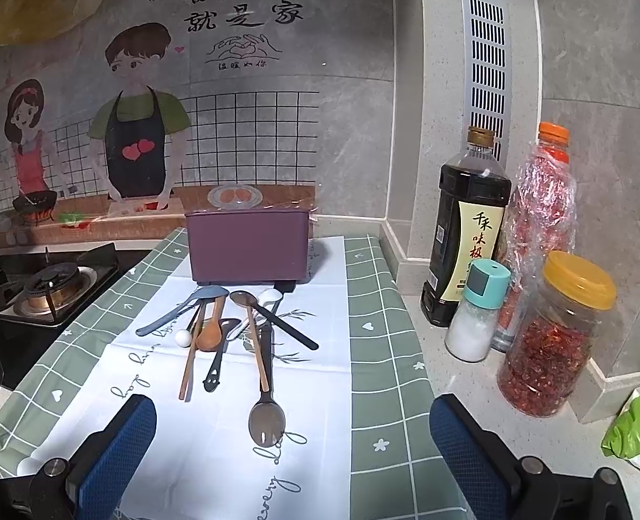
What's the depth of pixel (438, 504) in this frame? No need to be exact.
About 7 inches
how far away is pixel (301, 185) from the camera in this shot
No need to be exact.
About 25 inches
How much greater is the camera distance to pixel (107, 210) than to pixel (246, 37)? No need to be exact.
About 6 inches
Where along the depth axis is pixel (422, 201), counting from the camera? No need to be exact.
About 18 inches
